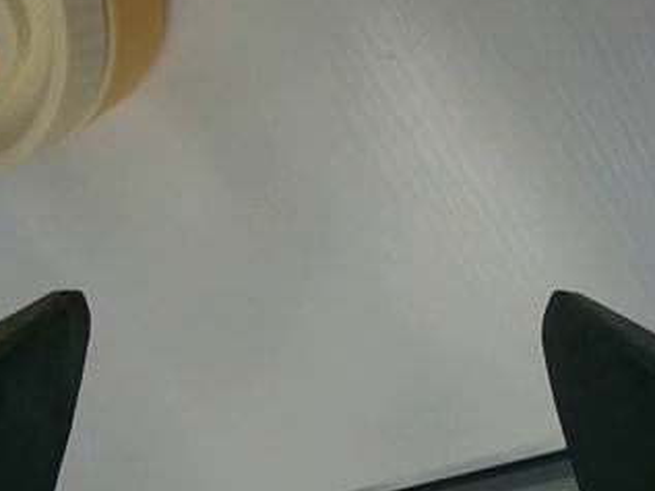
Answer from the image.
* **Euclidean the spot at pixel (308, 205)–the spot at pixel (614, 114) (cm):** 12.3
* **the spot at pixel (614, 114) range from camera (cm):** 26.7
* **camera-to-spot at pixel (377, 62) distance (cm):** 28.8
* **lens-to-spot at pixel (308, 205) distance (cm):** 32.8
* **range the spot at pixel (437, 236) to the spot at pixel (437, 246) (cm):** 0.5
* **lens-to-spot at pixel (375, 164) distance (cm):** 30.8
